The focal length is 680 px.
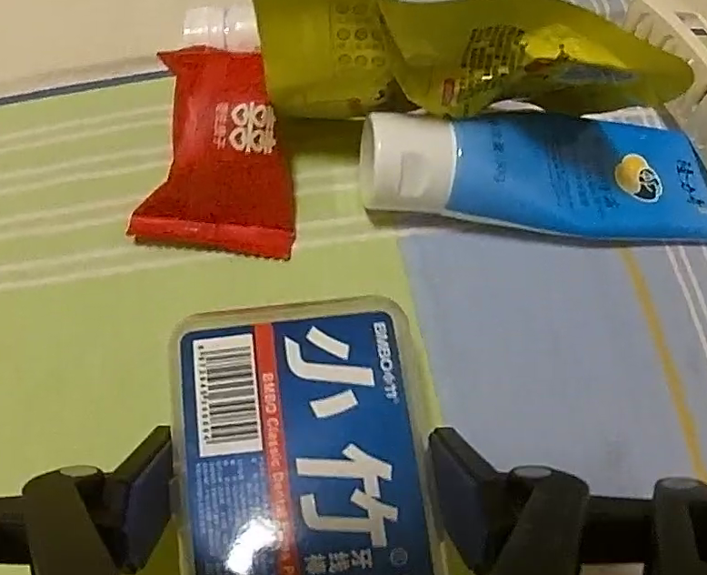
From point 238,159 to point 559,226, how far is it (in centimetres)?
9.4

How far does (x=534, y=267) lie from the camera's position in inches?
7.75

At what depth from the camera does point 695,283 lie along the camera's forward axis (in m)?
0.198

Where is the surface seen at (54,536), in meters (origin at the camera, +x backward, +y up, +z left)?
(-0.078, -0.033, 0.039)

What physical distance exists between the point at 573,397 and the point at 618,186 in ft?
0.226

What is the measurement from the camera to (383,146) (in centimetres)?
17.8

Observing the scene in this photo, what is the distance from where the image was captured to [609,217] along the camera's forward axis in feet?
0.638

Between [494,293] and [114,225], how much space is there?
114mm

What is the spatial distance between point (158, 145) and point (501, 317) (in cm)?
11.8

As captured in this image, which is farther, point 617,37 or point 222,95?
point 222,95

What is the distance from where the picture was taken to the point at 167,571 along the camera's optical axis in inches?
6.05

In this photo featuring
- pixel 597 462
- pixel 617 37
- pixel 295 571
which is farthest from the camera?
pixel 597 462

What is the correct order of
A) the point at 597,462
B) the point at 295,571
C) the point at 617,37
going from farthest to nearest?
the point at 597,462, the point at 617,37, the point at 295,571

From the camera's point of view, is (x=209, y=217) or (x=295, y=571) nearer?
(x=295, y=571)

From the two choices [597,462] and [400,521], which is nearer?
[400,521]

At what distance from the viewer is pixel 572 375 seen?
184 millimetres

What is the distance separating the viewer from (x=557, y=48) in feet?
0.506

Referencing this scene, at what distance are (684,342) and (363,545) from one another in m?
0.122

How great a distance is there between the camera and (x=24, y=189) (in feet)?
0.646

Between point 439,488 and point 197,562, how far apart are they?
0.050m

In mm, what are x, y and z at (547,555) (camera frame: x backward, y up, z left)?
(-78, -33, -25)

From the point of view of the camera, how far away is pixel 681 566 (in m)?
0.070

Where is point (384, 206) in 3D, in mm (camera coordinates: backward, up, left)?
(-189, 22, -9)
